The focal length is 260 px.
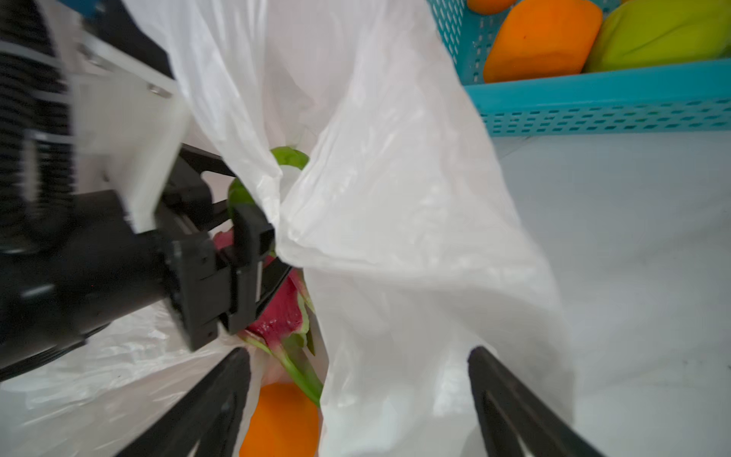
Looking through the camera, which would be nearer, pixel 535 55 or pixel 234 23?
pixel 234 23

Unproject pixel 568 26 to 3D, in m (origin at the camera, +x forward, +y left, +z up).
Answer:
(0.174, -0.145, 0.121)

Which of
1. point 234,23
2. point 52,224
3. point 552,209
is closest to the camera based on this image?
point 234,23

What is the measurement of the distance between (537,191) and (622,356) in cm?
11.9

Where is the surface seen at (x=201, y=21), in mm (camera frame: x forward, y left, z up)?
(74, 44, 53)

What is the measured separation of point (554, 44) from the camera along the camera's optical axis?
17.6 cm

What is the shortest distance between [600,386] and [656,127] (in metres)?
0.173

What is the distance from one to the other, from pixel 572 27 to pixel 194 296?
27.4 centimetres

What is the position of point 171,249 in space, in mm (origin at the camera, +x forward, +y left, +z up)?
(103, 74, -13)

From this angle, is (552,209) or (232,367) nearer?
(232,367)

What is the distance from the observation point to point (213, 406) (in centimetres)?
7.3

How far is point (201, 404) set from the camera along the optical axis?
0.068 m

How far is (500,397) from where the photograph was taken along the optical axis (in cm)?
7.5

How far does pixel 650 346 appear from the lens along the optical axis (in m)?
0.168

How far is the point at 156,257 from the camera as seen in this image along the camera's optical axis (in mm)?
119

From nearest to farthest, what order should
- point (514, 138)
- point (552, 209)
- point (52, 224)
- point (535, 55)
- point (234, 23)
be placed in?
point (234, 23) → point (52, 224) → point (535, 55) → point (552, 209) → point (514, 138)

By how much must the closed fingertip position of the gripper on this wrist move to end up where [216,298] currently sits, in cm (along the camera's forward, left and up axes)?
(2.9, 6.6, 1.3)

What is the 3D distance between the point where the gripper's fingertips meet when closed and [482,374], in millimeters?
44

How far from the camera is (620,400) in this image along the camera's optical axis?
0.551 feet

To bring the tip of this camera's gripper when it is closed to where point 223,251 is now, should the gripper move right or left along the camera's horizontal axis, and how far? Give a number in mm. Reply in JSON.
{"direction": "left", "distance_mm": 65}

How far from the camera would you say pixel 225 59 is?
0.252ft

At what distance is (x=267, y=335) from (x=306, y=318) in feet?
0.121

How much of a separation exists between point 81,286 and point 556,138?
0.317 meters

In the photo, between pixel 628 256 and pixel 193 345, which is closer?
pixel 193 345

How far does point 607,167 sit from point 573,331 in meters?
0.121

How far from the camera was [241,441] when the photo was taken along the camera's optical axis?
19.0 cm

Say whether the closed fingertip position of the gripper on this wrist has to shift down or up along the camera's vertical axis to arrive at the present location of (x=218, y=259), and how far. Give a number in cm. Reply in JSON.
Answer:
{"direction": "up", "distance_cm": 3.1}
